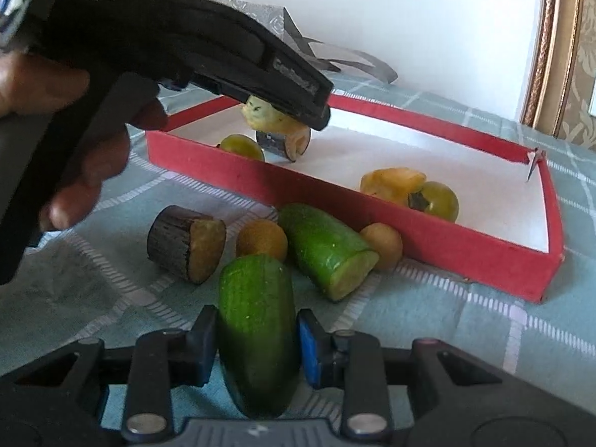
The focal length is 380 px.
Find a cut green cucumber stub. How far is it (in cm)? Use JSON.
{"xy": [336, 258], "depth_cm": 17.0}
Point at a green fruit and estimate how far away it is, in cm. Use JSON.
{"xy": [241, 145], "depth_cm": 26.9}
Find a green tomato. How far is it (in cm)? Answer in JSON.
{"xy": [434, 199], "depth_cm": 21.8}
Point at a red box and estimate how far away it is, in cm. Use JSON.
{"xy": [504, 242], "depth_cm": 17.4}
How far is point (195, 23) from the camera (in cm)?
11.4
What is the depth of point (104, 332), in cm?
16.5
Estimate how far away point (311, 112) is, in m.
0.164
